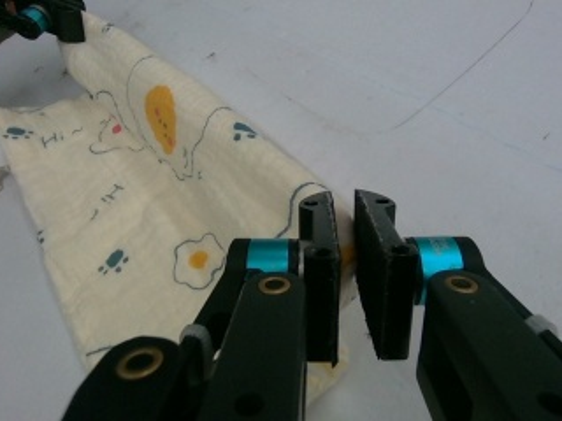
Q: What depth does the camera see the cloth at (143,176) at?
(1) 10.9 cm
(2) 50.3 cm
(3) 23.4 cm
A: 3
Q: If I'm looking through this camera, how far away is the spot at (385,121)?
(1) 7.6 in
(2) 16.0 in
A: 1
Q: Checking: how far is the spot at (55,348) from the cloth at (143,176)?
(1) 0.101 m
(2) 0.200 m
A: 1
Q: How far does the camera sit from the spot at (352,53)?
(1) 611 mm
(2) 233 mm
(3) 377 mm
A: 2
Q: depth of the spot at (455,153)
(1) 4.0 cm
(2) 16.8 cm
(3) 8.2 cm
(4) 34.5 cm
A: 2
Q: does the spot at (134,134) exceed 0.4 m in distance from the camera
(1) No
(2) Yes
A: 1
